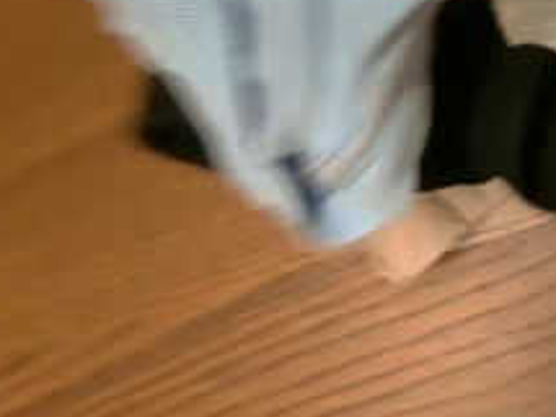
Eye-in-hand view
the surface at <536, 9> observed depth ... 16.0 centimeters
nearer item, the surface at <275, 172> vs the surface at <50, 319> ... The surface at <275, 172>
sensor-to-surface at <96, 317> distance ... 43.1 centimeters
estimated 3D distance, the surface at <99, 53> to the surface at <115, 221> ... 8.7 centimeters
sensor-to-surface at <174, 91> distance ... 26.3 centimeters
the surface at <50, 319> / the surface at <275, 172> distance ... 27.0 centimeters
